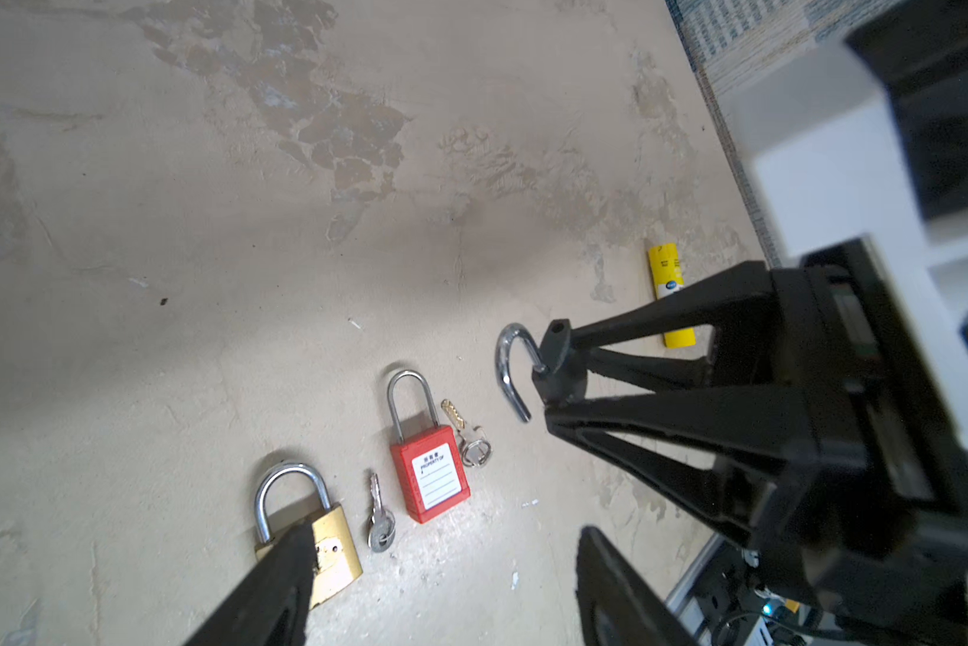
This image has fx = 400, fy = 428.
how far left or right do the fingers have to go to be in line with the red padlock at pixel (430, 478)
[m]
left 0.007
How far in the gripper's pointing direction does the red padlock at pixel (430, 478) lie beyond the fingertips in m? Leave out the unit.
0.121
